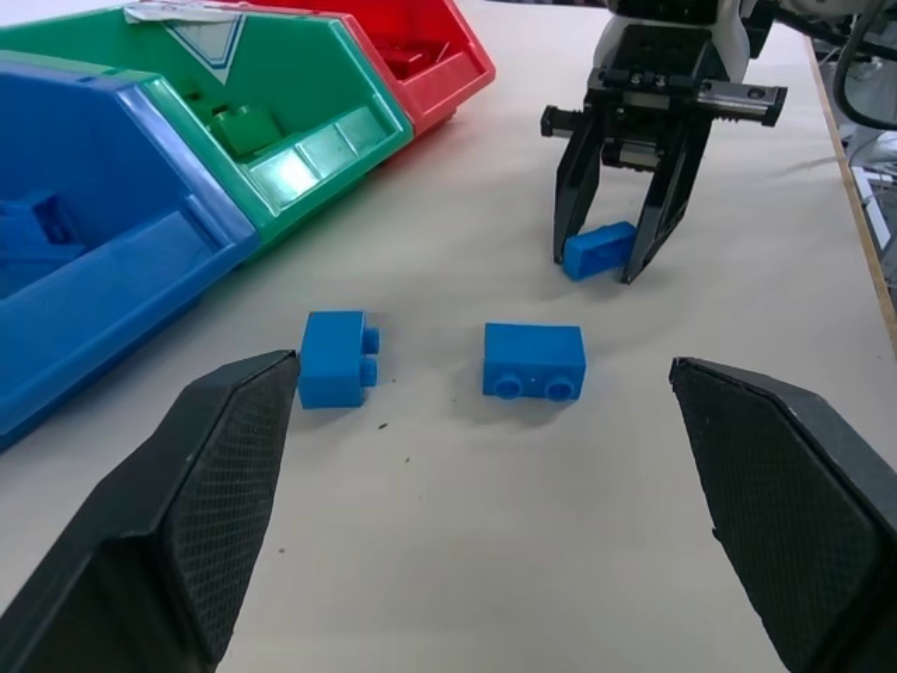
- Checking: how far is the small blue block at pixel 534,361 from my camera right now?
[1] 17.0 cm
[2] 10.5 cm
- [1] 17.0 cm
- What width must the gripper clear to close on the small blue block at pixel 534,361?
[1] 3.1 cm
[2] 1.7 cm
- [1] 3.1 cm
